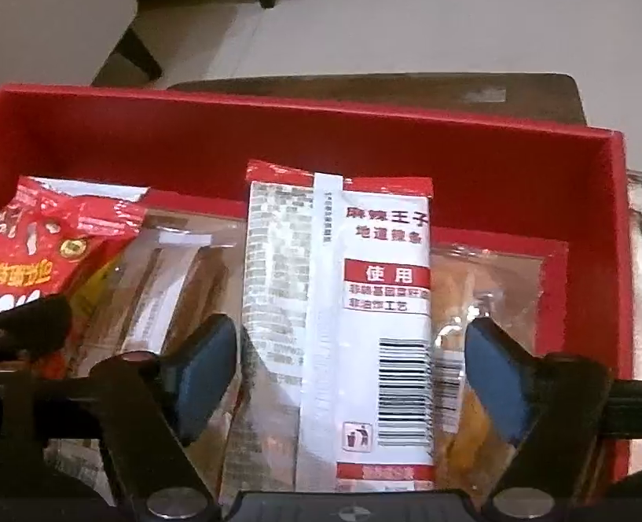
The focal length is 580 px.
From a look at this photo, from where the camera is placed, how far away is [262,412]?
0.492 feet

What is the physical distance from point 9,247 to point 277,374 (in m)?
0.128

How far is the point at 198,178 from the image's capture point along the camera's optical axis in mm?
255

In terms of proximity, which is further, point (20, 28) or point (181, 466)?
point (20, 28)

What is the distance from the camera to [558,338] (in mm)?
211

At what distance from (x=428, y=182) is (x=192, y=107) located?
9.8cm

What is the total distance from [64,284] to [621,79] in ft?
2.243

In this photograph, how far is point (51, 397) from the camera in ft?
0.278

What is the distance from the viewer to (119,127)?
24.3 cm

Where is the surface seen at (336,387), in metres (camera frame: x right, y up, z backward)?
(0.004, -0.034, -0.152)

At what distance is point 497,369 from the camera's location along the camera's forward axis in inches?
4.22

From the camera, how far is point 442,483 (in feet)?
0.530

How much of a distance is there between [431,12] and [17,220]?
0.692 meters

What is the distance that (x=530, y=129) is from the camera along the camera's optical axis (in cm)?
18.6

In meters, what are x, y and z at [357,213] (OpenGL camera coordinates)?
(0.011, 0.014, -0.177)

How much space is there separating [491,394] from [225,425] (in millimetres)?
73

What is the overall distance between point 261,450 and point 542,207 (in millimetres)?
141

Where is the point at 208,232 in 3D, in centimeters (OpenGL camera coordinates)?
(-4.9, 1.2, -25.2)

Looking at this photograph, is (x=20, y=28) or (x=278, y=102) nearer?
(x=278, y=102)

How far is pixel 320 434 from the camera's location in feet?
0.482

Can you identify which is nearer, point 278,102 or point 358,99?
point 278,102

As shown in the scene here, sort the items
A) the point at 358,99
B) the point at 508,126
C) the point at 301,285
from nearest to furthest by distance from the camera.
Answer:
the point at 301,285
the point at 508,126
the point at 358,99

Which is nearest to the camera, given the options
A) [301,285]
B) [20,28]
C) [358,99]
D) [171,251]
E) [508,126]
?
[301,285]
